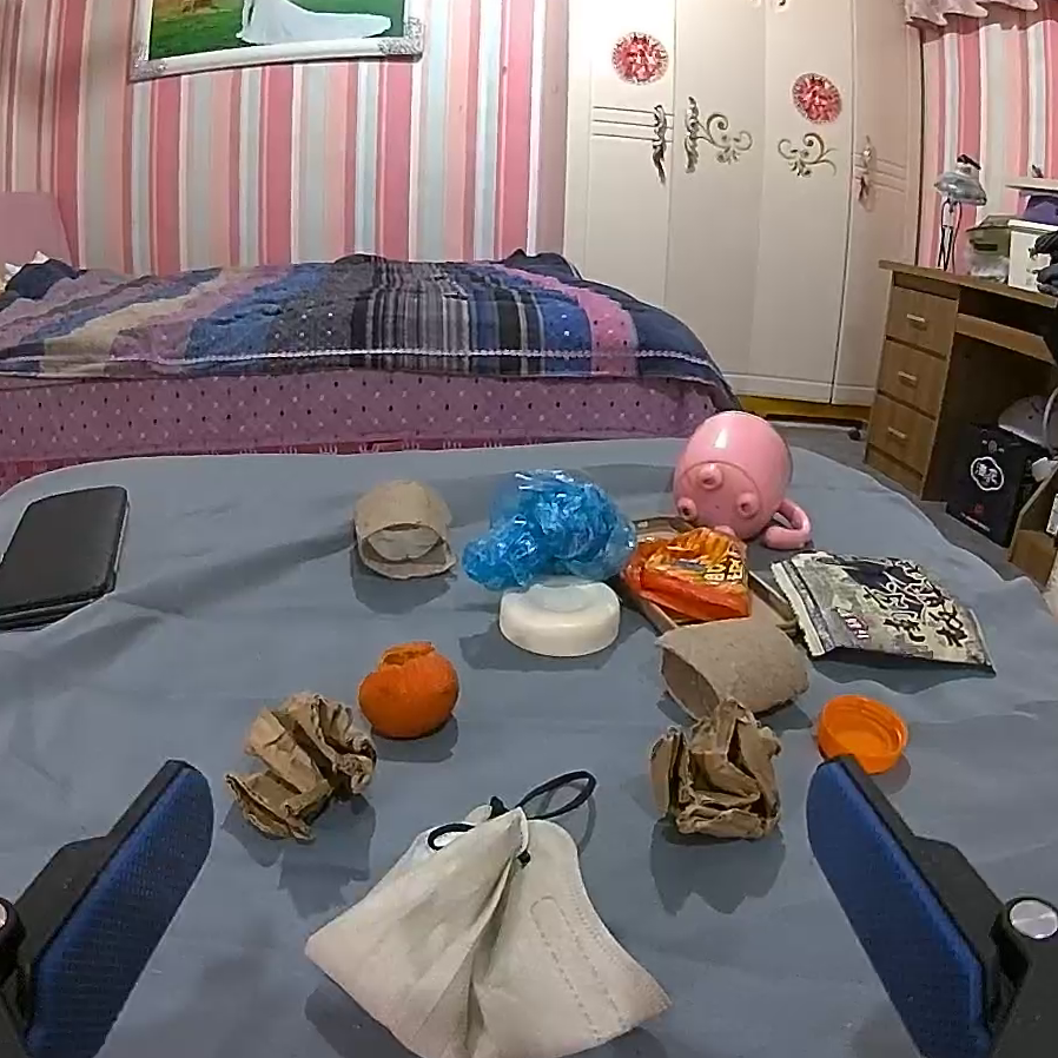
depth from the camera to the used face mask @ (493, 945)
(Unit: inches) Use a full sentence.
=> The camera sees the used face mask @ (493, 945) at a depth of 7.1 inches.
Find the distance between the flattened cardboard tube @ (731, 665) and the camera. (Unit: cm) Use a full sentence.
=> The distance between the lens and the flattened cardboard tube @ (731, 665) is 28.8 centimeters.
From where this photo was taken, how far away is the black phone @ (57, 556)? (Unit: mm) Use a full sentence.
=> The z-distance from the camera to the black phone @ (57, 556) is 376 millimeters.
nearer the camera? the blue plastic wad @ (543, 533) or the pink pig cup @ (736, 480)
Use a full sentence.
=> In this photo, of the blue plastic wad @ (543, 533) and the pink pig cup @ (736, 480), the one closer to the camera is the blue plastic wad.
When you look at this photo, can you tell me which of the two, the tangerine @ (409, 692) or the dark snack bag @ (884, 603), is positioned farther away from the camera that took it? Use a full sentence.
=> Of the tangerine @ (409, 692) and the dark snack bag @ (884, 603), the camera is farther from the dark snack bag.
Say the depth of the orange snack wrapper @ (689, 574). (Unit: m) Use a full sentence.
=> Seen from the camera, the orange snack wrapper @ (689, 574) lies at a depth of 0.372 meters.
